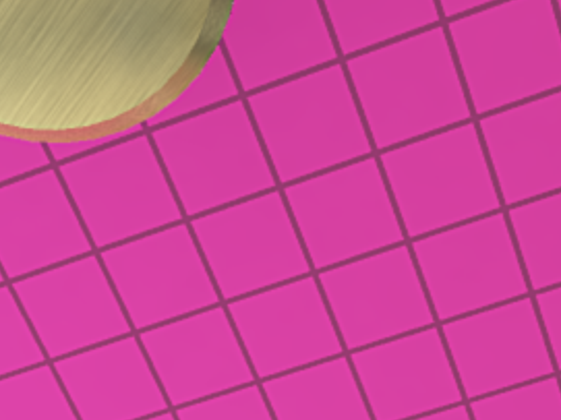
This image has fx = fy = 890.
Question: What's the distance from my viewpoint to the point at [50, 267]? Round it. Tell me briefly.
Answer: The depth is 12 in.

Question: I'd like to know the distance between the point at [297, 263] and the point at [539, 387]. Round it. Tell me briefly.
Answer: 4 in

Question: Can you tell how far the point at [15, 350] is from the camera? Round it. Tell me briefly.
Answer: 13 in from the camera.

